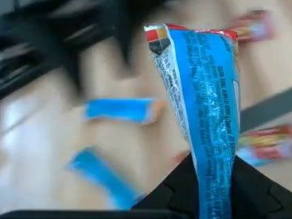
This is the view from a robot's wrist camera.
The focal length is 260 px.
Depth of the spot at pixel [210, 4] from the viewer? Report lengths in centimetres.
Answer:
It's 34.2 cm away.
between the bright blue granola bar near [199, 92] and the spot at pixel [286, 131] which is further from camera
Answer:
The spot at pixel [286, 131] is further.
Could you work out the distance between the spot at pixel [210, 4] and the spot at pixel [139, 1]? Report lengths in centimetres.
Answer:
I'd say 10.6 cm.
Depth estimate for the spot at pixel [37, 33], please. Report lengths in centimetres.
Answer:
22.2 cm.
